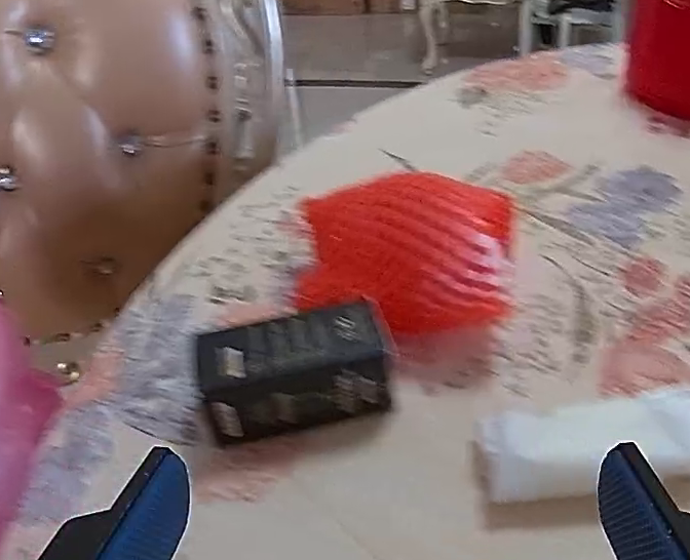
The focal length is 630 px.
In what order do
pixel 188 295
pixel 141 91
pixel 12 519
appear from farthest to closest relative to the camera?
pixel 141 91
pixel 188 295
pixel 12 519

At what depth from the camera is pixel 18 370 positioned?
0.29 m

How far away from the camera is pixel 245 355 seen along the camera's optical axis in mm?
268

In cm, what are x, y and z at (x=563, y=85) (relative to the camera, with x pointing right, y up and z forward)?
(21.4, 19.5, 58.3)

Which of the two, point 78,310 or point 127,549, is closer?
point 127,549

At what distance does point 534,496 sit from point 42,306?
51.3cm

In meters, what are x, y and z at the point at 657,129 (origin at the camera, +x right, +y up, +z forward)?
(0.271, 0.134, 0.495)

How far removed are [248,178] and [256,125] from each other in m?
0.05

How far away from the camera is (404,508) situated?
0.804 feet

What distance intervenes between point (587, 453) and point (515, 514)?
38mm

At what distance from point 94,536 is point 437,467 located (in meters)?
0.20

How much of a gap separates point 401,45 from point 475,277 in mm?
3179

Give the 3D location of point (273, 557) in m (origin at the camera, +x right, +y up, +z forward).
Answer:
(-0.030, -0.109, 0.232)

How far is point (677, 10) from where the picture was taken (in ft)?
1.53

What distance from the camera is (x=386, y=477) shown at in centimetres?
25.8

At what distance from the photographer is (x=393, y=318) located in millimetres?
307

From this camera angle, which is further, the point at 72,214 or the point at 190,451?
the point at 72,214

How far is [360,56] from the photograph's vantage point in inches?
124.21

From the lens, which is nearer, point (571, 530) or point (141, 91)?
point (571, 530)

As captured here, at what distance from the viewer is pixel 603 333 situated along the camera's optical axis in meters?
0.31

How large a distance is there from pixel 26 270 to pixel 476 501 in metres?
0.48

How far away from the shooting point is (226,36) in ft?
1.73

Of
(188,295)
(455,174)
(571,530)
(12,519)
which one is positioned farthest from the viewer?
(455,174)
